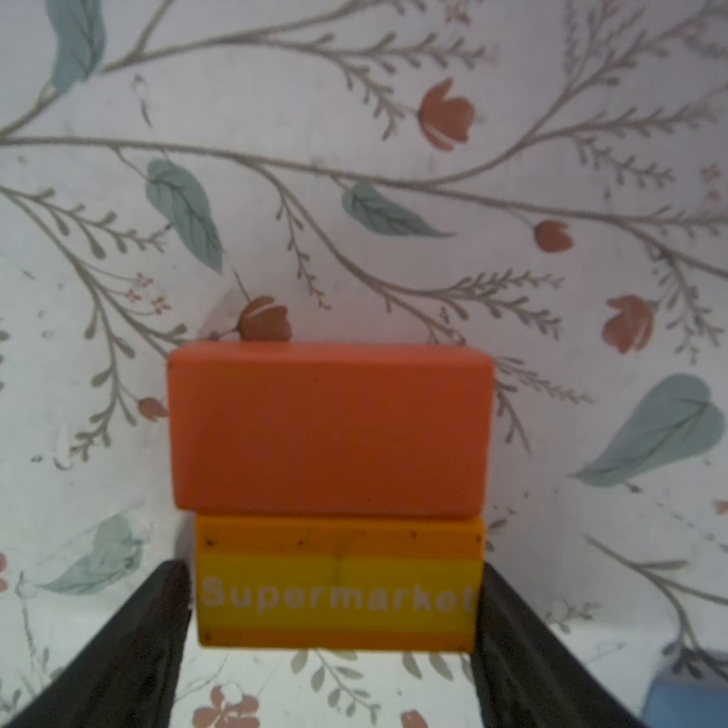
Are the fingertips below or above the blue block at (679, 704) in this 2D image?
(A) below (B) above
(B)
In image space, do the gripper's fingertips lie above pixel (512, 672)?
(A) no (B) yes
(B)
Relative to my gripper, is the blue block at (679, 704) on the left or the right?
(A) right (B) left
(A)
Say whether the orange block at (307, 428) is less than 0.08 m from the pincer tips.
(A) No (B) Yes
(B)
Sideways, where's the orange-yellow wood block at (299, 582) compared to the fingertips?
0.004 m to the left.
